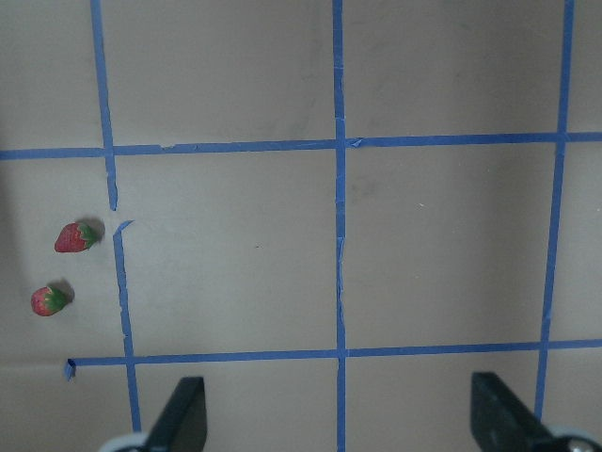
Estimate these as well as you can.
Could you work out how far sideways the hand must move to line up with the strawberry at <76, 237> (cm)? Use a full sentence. Seen from the wrist camera, the strawberry at <76, 237> is offset from the fingertips by 24.7 centimetres left.
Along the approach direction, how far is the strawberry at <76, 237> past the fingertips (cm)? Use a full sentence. The approach depth from the fingertips to the strawberry at <76, 237> is about 29.0 centimetres.
